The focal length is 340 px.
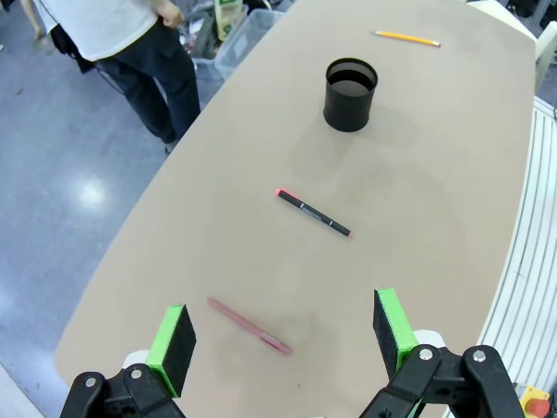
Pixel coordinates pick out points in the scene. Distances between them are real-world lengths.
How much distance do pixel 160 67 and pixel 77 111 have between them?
1285 millimetres

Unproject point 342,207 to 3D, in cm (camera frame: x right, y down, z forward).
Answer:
(10.0, -0.3, 52.0)

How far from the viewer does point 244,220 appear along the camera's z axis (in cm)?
52.7

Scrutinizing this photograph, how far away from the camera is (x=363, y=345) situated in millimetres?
445

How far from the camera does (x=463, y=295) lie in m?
0.452

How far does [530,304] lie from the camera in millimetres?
548

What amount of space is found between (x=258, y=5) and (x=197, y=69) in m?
0.627

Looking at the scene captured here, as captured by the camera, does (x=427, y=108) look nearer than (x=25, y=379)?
Yes

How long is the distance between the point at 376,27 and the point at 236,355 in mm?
713

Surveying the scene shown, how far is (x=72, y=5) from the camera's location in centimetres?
71.3

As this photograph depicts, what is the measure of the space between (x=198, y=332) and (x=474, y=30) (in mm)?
886

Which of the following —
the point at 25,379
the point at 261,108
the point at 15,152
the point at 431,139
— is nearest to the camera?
the point at 431,139

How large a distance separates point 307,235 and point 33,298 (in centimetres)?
181.4

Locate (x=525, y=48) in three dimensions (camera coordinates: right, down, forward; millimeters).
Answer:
(633, -414, 619)

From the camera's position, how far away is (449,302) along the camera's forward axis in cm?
45.2

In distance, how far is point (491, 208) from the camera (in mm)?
494

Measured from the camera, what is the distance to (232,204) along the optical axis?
0.538 m

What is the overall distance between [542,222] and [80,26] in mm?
1370

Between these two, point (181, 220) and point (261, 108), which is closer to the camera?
point (181, 220)

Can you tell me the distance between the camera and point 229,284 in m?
0.494

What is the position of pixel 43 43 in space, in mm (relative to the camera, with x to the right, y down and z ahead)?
(-2197, -1555, 2309)

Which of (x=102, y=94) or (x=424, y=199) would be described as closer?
(x=424, y=199)

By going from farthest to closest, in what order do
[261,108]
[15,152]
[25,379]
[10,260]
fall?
1. [15,152]
2. [10,260]
3. [25,379]
4. [261,108]
